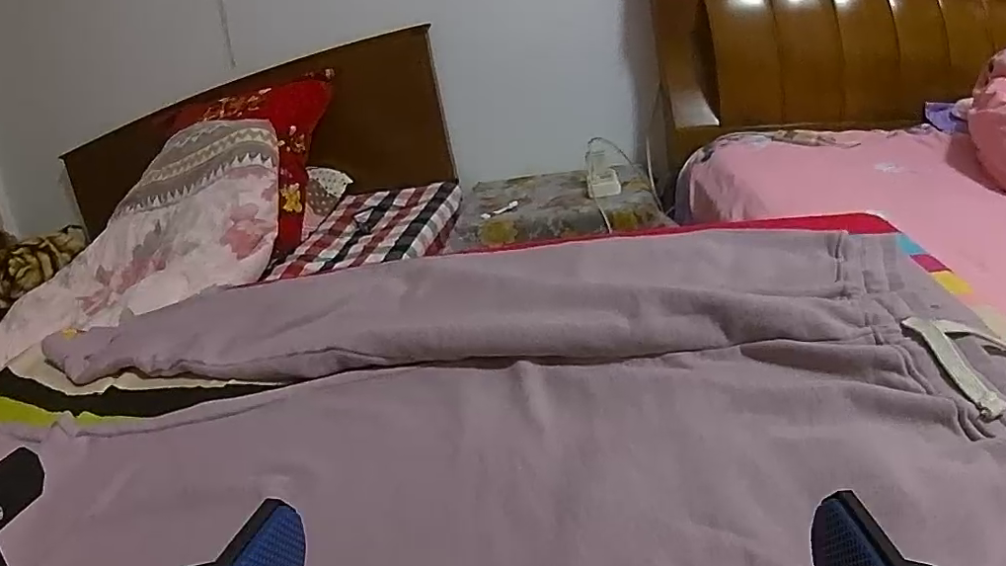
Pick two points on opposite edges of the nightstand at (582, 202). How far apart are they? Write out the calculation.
Actual span: about 47.5 cm
Endpoints: (458, 217), (653, 194)
Span in pixels = sqrt((653 - 458)^2 + (217 - 194)^2) = 196 px
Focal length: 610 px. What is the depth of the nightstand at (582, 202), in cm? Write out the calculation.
Depth = focal length * actual span / span in pixels = 610 * 47.5 / 196 = 147.8 cm
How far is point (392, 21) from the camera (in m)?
1.515
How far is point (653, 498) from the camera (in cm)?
28.7
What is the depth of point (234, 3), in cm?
146.7
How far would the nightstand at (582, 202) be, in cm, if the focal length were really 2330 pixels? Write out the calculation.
Depth = focal length * actual span / span in pixels = 2330 * 47.5 / 196 = 564.7 cm
